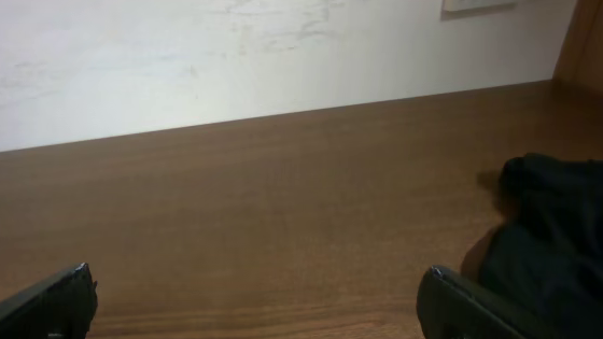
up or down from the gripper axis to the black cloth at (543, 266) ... down
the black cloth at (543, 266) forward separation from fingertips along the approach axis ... 0.140 meters
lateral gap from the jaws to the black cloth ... 0.224 meters right
